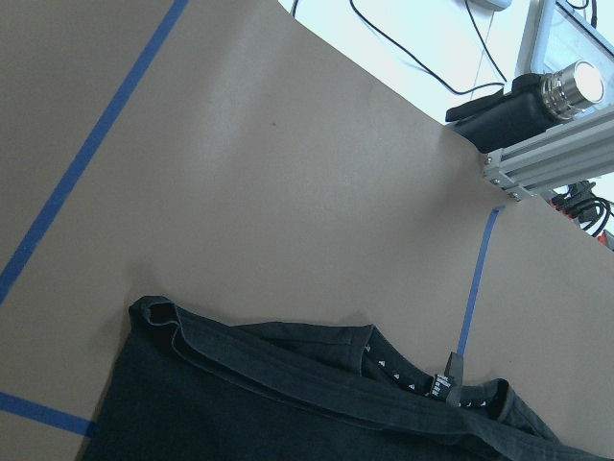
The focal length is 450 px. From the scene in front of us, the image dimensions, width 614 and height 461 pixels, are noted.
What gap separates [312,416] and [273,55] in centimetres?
33.2

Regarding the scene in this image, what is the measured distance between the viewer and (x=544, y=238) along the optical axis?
56.0 cm

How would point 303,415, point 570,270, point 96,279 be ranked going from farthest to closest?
point 570,270 → point 303,415 → point 96,279

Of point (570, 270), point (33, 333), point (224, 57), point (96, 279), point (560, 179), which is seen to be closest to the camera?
point (33, 333)

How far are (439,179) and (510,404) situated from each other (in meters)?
0.253

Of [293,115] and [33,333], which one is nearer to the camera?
[33,333]

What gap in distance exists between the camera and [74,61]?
34.7cm

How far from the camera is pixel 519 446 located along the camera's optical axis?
47.1cm

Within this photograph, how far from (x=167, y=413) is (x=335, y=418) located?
14.1 cm

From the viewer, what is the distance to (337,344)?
0.395 m

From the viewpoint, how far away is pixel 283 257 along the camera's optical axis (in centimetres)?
39.7

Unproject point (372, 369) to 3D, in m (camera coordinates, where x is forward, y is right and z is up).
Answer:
(0.414, 0.060, -0.126)

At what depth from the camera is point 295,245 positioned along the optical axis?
0.404 m

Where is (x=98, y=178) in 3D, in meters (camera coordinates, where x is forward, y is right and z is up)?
(0.339, -0.159, 0.042)

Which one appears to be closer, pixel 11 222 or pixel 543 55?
pixel 11 222

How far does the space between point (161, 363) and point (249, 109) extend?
23.1cm

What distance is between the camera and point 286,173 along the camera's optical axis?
1.357 feet

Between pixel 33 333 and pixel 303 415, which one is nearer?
pixel 33 333

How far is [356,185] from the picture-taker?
1.464 feet

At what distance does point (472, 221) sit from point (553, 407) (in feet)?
0.766

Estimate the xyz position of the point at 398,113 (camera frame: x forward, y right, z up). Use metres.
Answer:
(0.490, 0.100, 0.131)

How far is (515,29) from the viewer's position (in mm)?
797

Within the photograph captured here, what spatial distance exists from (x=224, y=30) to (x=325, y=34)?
0.232m
